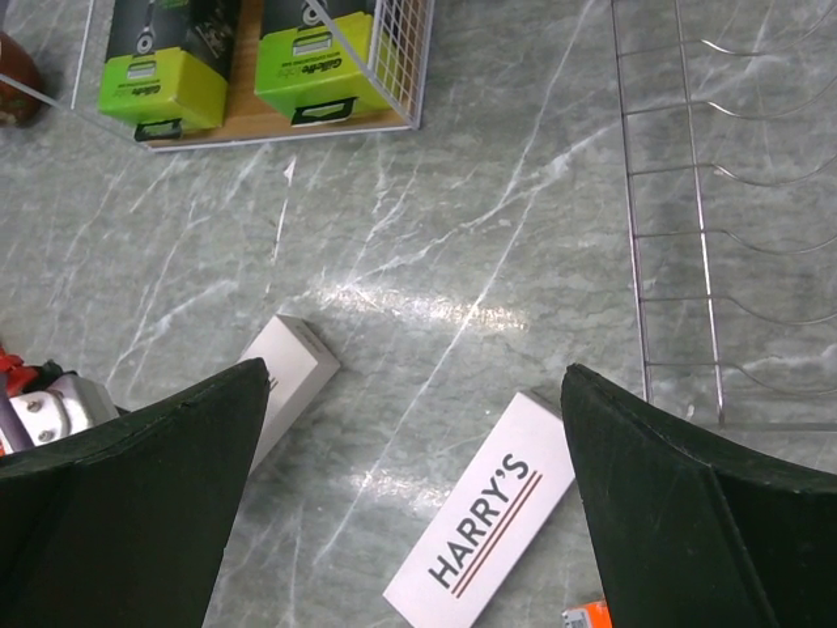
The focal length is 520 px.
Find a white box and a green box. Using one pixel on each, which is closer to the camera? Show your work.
White box: at (518, 476), depth ≈ 31.6 cm
Green box: at (170, 46), depth ≈ 43.4 cm
Depths: 31.6 < 43.4
Answer: white box
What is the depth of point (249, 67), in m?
0.470
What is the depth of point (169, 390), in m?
0.475
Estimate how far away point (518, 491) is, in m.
0.315
